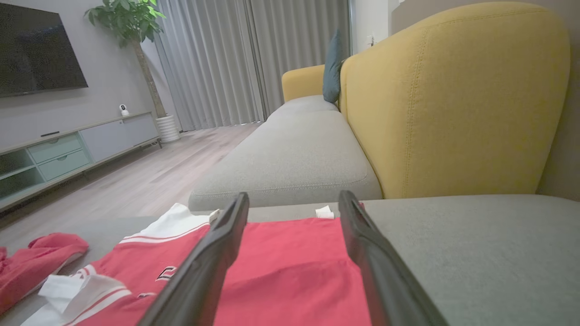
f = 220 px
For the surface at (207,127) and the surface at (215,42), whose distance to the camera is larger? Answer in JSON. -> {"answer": "surface at (207,127)"}
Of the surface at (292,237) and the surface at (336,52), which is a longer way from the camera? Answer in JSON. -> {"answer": "surface at (336,52)"}
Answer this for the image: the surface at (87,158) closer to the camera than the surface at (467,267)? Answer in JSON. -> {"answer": false}
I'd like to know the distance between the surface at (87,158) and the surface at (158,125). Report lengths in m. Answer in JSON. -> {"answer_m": 1.22}
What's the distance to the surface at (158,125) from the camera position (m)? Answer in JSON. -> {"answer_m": 3.11}
